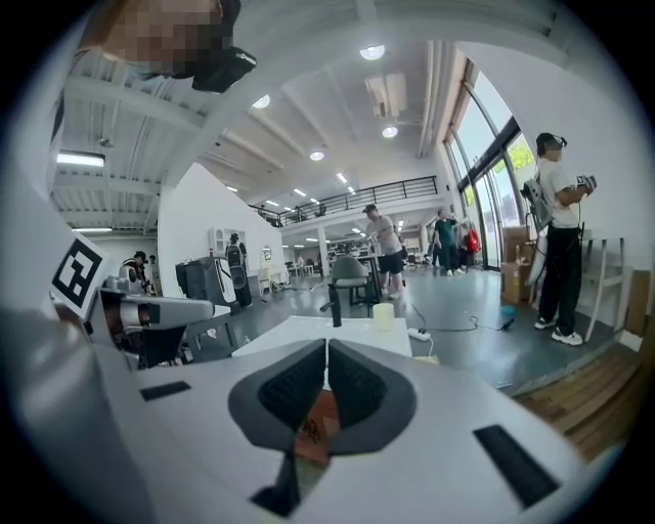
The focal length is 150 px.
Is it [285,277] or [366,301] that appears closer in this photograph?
[366,301]

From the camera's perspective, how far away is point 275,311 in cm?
260.5

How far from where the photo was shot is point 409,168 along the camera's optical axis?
549.9cm

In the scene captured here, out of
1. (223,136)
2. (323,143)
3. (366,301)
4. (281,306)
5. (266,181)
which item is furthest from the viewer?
(266,181)

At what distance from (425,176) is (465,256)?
388.2 cm

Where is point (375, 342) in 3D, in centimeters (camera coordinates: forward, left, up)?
(51.3, -16.4, -28.3)

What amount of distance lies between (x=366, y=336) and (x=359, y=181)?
7.221m

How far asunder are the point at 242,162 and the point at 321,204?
4.470 meters

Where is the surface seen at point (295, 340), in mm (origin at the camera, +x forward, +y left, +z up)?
(600, 144, -318)

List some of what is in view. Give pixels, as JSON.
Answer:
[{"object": "floor cable", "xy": [450, 330]}, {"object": "wooden platform", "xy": [573, 404]}]

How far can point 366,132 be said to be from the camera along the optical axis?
517.5 centimetres

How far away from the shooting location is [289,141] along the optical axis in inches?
214.74

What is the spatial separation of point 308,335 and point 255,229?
188.89 inches

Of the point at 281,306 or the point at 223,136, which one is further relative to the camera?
the point at 223,136

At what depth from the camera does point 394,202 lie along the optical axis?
224.27 inches

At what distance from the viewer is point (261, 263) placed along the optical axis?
4.661m

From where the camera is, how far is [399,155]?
5.545 m

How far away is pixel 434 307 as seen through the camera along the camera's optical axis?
1.773m
